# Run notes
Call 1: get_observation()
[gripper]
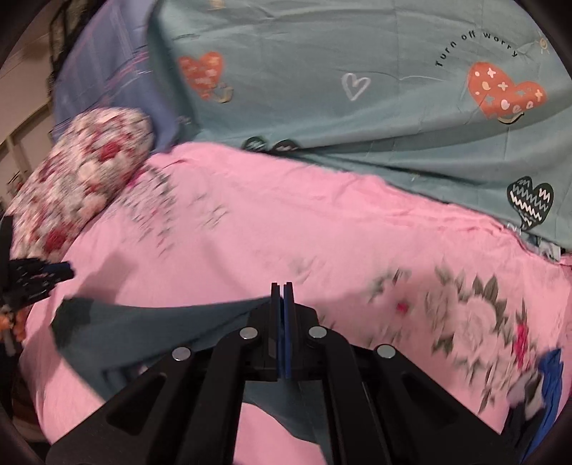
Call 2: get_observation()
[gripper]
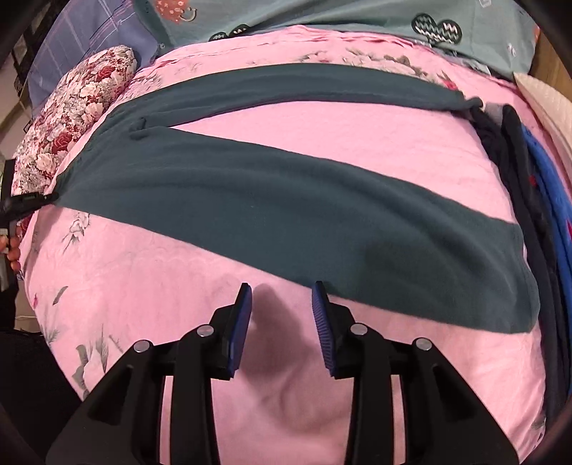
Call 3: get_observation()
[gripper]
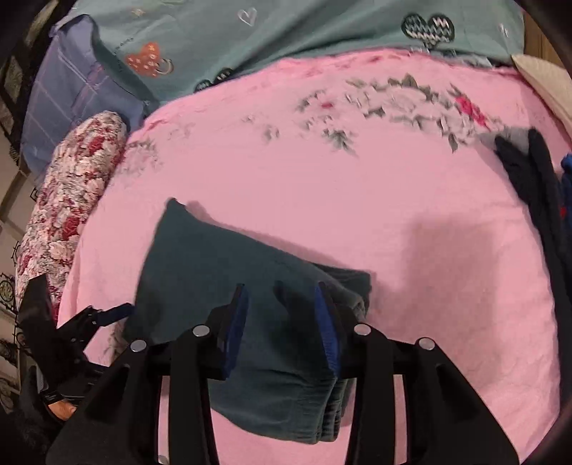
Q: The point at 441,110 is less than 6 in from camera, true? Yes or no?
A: no
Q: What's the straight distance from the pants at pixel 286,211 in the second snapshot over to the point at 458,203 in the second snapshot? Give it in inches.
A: 5.9 in
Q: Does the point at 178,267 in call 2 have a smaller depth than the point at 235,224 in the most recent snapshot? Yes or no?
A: yes
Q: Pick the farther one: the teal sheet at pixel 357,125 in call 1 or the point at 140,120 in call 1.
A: the point at 140,120 in call 1
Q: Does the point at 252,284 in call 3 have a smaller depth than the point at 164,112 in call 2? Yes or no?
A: yes
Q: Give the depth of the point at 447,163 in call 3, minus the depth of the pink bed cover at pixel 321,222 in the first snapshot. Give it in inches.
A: -5.4 in
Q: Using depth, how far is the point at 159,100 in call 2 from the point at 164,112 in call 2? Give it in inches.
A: 3.4 in
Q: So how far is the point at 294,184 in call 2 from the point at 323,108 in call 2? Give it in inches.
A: 5.1 in
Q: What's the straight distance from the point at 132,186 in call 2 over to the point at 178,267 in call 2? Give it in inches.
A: 5.3 in
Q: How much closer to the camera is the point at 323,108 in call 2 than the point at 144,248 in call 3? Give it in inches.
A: 2.4 in
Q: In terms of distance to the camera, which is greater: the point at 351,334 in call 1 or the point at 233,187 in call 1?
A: the point at 233,187 in call 1
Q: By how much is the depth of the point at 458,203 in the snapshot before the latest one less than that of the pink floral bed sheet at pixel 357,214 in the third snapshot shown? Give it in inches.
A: 2.2 in
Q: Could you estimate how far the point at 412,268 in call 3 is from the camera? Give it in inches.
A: 6.2 in
